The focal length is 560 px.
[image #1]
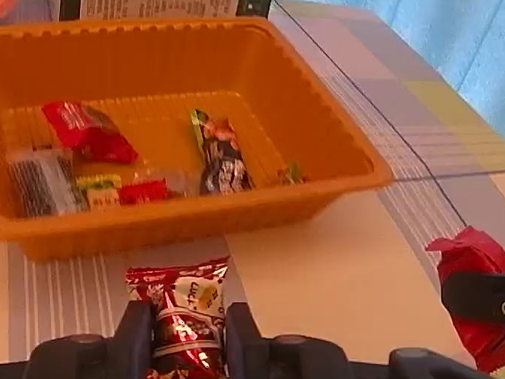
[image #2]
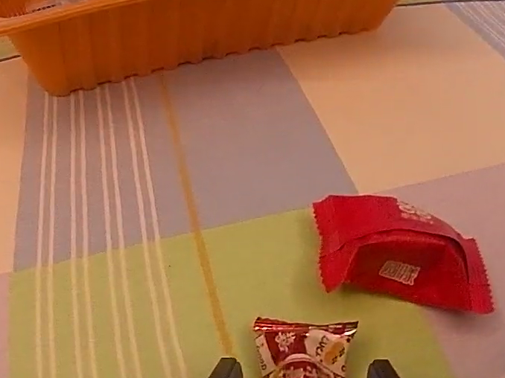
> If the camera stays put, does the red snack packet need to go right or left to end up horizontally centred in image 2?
left
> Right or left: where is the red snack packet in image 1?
left
